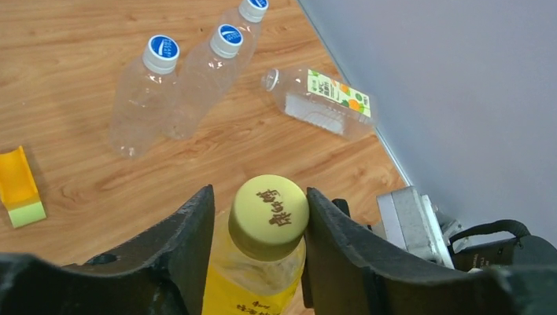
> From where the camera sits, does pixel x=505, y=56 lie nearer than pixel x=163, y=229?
no
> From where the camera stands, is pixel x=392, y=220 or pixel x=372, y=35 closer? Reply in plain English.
Pixel x=392, y=220 is closer.
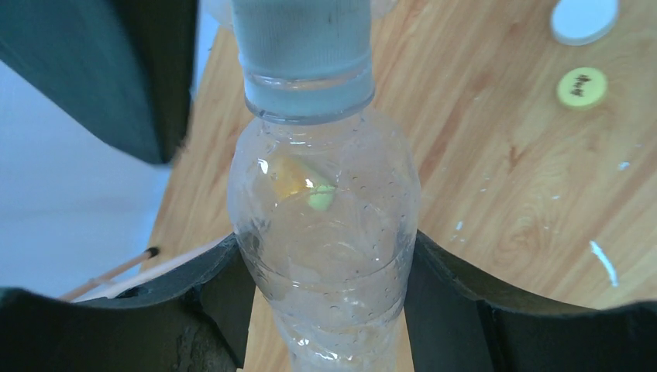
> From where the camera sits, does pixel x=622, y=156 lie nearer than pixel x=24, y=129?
yes
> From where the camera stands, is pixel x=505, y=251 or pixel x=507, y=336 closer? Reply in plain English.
Pixel x=507, y=336 is closer.
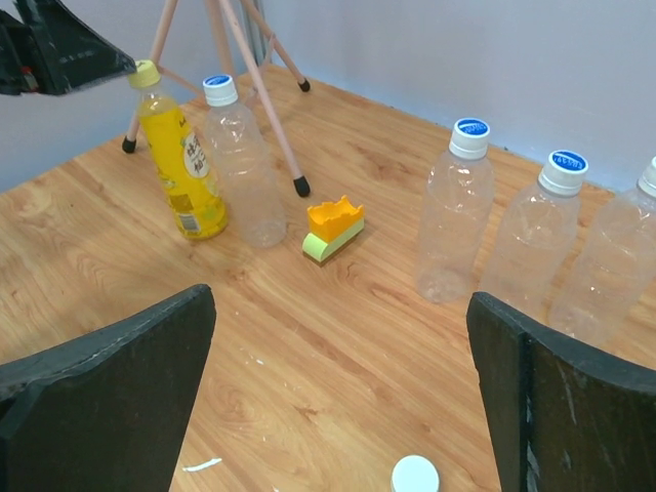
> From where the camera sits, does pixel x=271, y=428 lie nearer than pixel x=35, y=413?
no
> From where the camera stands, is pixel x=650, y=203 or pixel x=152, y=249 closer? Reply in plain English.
Pixel x=650, y=203 is closer.
